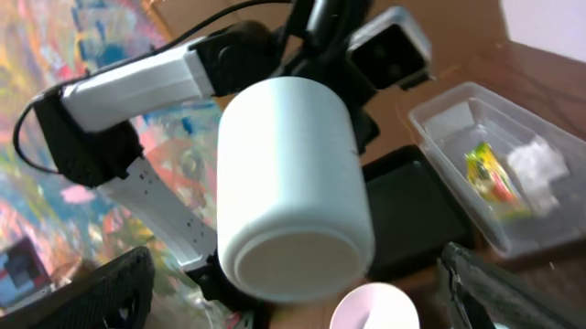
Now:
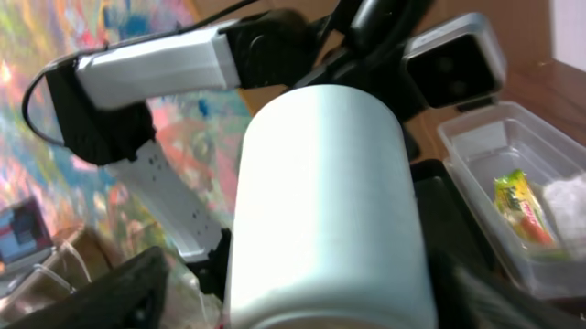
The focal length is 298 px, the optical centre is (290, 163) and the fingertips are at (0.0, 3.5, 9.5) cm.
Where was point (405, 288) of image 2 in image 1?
[347, 210]
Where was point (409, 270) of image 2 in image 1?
[351, 199]
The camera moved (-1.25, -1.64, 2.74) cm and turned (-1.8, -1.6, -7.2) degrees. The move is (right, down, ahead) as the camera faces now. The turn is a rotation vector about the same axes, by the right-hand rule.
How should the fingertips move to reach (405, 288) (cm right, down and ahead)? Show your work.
Match in image 1: (347, 210)
Lens distortion: small
Without the rotation = (347, 210) rotated by (1.8, 1.6, 7.2) degrees = (350, 208)
Shift in y = 208 - 288 = -80 px
Pixels from centre = 208 - 163 = 45 px
Depth = (focal length * move down - pixels from centre * move ahead) / shift = (298 * (-1.64) - 45 * 2.74) / (-80) = (-488.72 - 123.3) / (-80) = -612.02 / (-80) = 7.7 cm
Right of the camera = (x - centre x) * depth / focal length = (405 - 290) * 7.7 / 298 = 3.0 cm
Down from the camera = (y - centre y) * depth / focal length = (288 - 163) * 7.7 / 298 = 3.2 cm
From the fingertips = (right, down, depth) - fingertips = (3.0, 3.2, 7.7) - (0.0, 3.5, 9.5) = (3.0, -0.3, -1.8) cm
Is that point where the fingertips would close? maybe
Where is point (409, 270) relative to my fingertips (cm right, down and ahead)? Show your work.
Match in image 1: (351, 199)
Lens distortion: small
Without the rotation = (351, 199) rotated by (1.8, 1.6, 7.2) degrees = (355, 198)
Shift in y = 198 - 270 = -72 px
Pixels from centre = 198 - 163 = 35 px
Depth = (focal length * move down - pixels from centre * move ahead) / shift = (298 * (-1.64) - 35 * 2.74) / (-72) = (-488.72 - 95.9) / (-72) = -584.62 / (-72) = 8.1 cm
Right of the camera = (x - centre x) * depth / focal length = (409 - 290) * 8.1 / 298 = 3.2 cm
Down from the camera = (y - centre y) * depth / focal length = (270 - 163) * 8.1 / 298 = 2.9 cm
From the fingertips = (right, down, depth) - fingertips = (3.2, 2.9, 8.1) - (0.0, 3.5, 9.5) = (3.2, -0.6, -1.4) cm
Is that point where the fingertips would close? maybe
